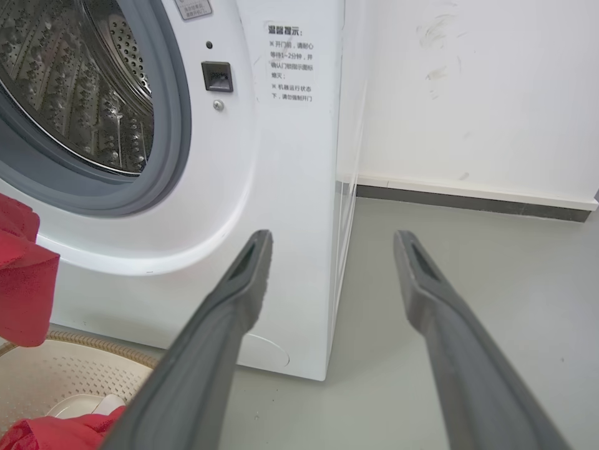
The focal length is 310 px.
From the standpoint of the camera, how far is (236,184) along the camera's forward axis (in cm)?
30.8

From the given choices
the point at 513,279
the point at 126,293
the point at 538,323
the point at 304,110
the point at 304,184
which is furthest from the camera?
the point at 513,279

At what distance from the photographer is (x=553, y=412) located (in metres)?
0.454

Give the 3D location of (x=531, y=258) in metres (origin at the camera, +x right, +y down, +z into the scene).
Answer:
(0.589, 0.085, 0.728)

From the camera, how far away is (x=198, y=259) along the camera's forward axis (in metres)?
0.370

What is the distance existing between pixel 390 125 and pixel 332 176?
642mm

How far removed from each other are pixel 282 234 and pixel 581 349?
644 mm

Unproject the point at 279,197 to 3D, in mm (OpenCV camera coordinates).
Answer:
(-18, -26, 286)

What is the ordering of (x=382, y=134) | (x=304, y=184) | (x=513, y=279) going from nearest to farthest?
(x=304, y=184), (x=513, y=279), (x=382, y=134)

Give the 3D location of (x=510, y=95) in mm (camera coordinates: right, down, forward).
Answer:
(510, -315, 691)

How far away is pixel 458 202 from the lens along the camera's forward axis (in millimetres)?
894

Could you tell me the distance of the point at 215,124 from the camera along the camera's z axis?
0.280 meters

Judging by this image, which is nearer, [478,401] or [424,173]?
[478,401]

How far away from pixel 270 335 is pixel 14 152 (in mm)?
406

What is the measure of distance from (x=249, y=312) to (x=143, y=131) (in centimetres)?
57.6

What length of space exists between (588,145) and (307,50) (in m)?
0.897

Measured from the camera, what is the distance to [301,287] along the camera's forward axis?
36.2 cm

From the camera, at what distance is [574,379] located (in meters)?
0.492

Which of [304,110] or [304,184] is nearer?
[304,110]

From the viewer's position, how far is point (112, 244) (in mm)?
429

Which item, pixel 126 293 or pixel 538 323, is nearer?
pixel 126 293

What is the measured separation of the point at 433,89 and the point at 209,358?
839 mm

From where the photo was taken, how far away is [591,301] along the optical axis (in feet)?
2.008
